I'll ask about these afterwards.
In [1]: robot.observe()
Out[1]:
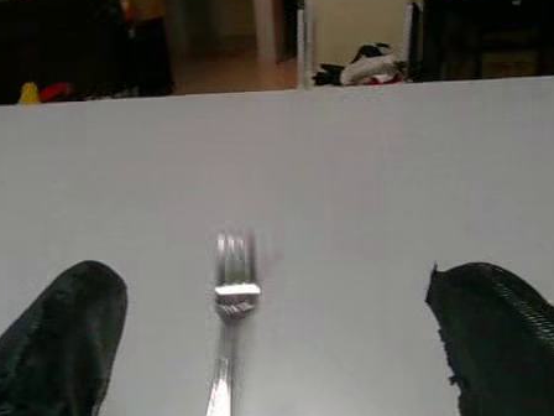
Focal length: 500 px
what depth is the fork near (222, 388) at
23 centimetres
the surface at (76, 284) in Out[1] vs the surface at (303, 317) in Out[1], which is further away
the surface at (303, 317) in Out[1]
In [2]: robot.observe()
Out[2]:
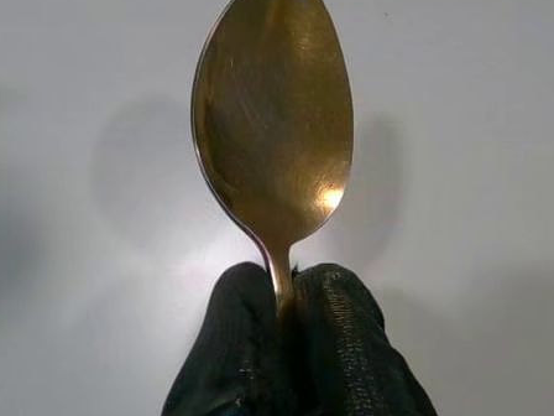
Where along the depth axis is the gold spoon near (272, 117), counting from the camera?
12 centimetres
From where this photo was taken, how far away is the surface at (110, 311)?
15 centimetres
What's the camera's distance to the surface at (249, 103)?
11 centimetres
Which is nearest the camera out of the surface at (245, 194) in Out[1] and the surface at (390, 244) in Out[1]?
the surface at (390, 244) in Out[1]
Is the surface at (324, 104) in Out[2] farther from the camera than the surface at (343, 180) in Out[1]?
no
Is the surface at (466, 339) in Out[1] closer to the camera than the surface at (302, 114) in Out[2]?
yes
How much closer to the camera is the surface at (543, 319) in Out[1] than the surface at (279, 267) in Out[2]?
3 centimetres
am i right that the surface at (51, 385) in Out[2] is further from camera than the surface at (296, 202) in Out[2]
yes
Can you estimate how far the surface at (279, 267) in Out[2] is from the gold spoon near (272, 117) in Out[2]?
3 centimetres
